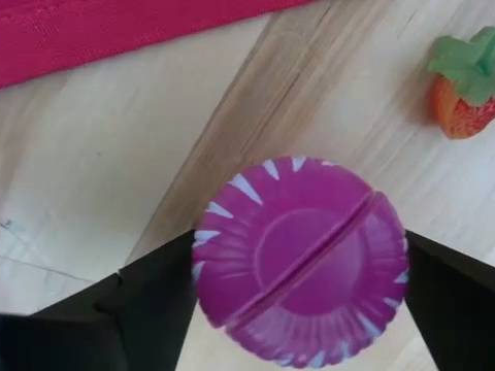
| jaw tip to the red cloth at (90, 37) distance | 8 cm. |
